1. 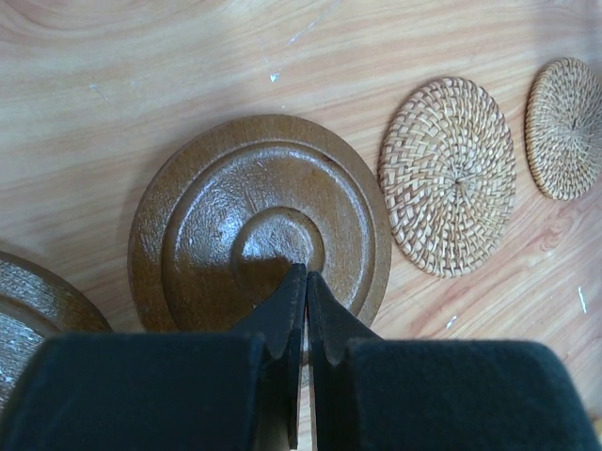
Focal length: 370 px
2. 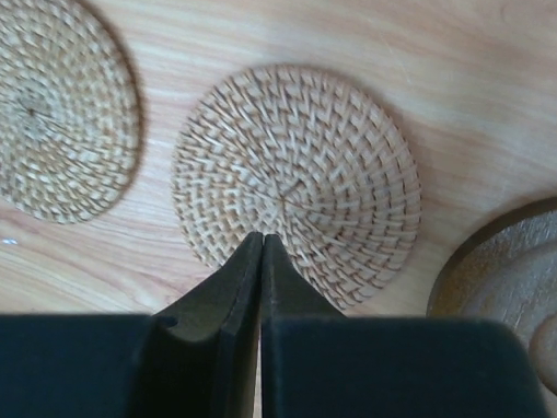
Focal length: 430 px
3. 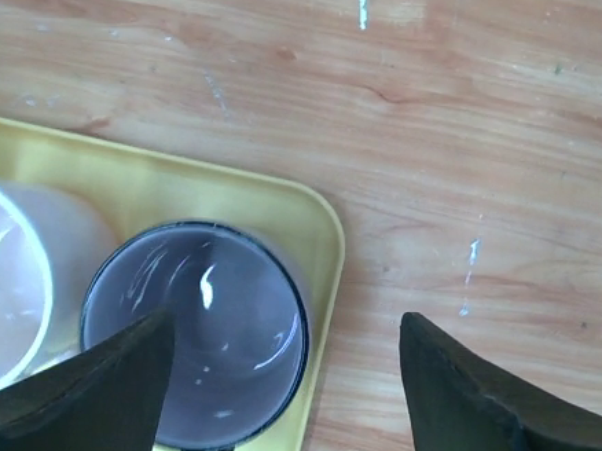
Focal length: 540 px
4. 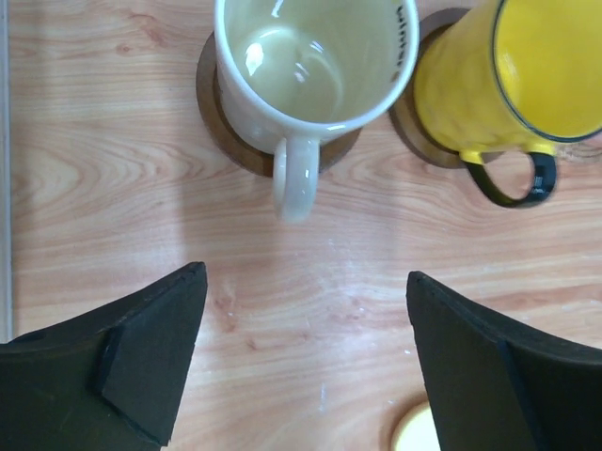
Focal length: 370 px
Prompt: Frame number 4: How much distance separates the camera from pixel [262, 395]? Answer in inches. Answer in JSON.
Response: {"value_in": 10.0}

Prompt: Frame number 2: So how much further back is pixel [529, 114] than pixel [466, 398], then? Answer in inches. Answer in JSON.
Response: {"value_in": 4.0}

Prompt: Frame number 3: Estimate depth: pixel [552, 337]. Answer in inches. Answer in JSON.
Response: {"value_in": 11.0}

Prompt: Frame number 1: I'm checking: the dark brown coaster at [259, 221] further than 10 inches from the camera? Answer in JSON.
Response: {"value": false}

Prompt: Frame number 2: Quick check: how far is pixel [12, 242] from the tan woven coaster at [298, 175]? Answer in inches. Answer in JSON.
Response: {"value_in": 6.7}

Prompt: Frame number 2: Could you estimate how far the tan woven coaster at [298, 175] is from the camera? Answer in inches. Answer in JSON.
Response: {"value_in": 6.2}

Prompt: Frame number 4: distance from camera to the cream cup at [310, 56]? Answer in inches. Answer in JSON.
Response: {"value_in": 9.1}

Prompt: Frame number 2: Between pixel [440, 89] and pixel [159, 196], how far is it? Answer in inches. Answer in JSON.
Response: {"value_in": 4.8}

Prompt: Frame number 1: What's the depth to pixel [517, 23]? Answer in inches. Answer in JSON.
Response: {"value_in": 8.8}

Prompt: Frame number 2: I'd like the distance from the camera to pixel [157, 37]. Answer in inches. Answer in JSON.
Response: {"value_in": 6.5}

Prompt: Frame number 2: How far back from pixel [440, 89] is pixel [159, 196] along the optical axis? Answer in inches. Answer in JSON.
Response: {"value_in": 2.0}

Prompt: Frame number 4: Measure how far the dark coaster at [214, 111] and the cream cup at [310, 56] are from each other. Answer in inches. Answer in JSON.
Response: {"value_in": 2.7}

